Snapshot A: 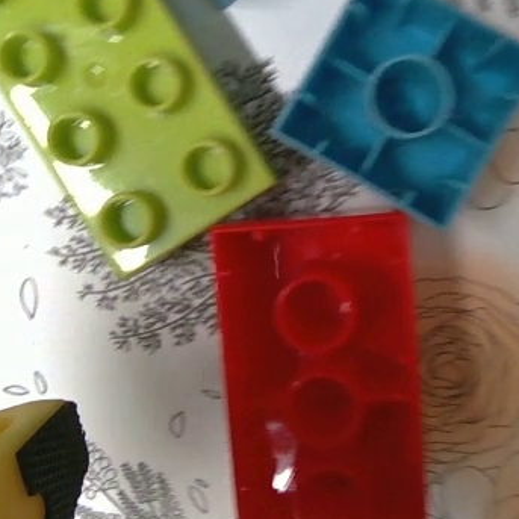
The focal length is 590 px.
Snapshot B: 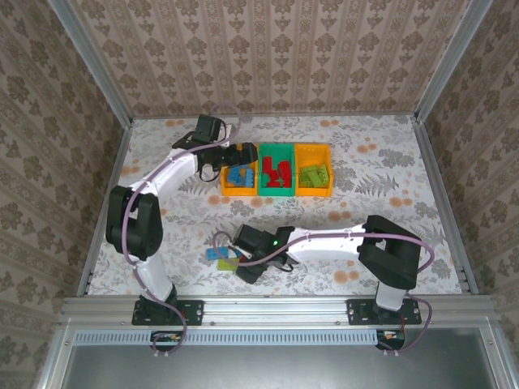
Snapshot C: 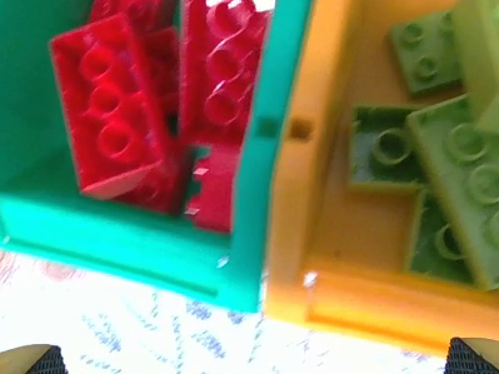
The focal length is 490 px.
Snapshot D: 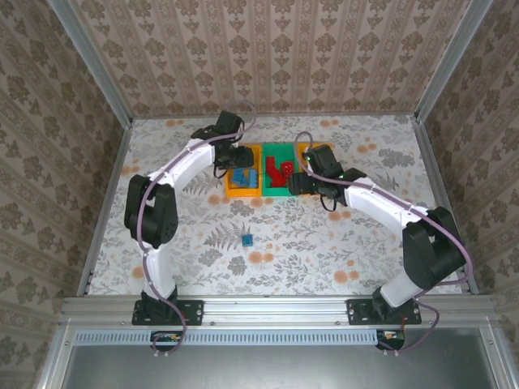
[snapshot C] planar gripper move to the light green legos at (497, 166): 8.1 cm to the right; 0.7 cm up
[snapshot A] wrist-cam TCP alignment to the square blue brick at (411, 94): 1.7 cm to the right; 4.5 cm up
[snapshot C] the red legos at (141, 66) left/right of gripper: left
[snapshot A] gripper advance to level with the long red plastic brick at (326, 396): 0.6 cm
